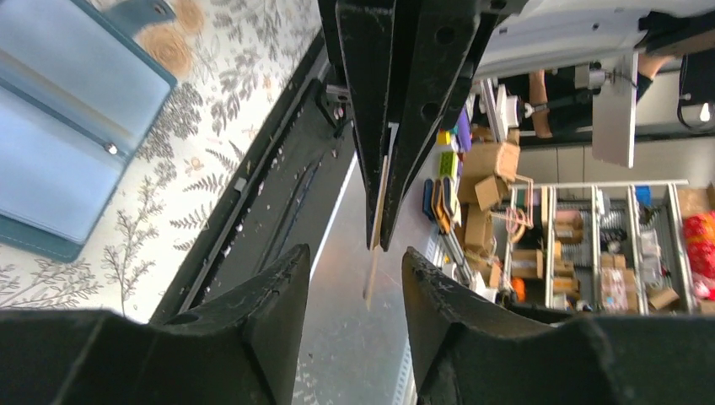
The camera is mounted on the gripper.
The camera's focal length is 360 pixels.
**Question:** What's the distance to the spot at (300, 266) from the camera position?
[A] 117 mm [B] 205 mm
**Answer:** A

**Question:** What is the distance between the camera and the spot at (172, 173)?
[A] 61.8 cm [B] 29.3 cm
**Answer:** B

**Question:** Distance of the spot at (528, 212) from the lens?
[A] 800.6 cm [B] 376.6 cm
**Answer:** B

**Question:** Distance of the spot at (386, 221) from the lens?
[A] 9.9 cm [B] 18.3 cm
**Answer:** B

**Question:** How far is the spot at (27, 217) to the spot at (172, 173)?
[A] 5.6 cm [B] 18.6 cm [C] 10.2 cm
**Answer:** C

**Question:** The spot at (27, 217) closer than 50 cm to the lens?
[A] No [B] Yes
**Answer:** B

